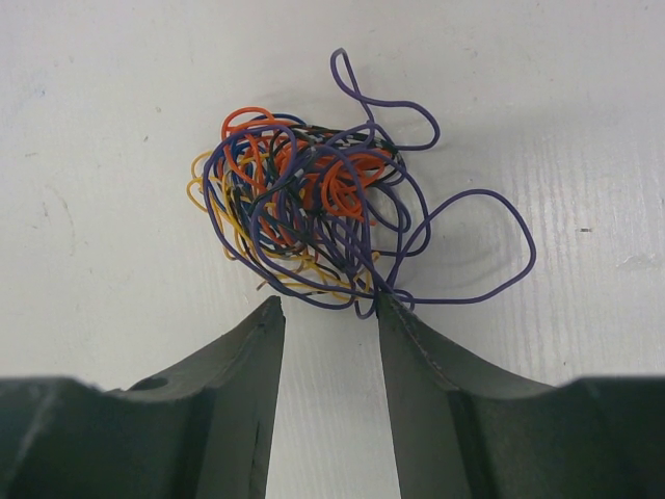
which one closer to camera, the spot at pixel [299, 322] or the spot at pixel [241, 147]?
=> The spot at pixel [241, 147]
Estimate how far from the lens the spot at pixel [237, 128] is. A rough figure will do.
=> 158 millimetres
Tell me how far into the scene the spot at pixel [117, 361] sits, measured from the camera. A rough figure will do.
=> 236 millimetres
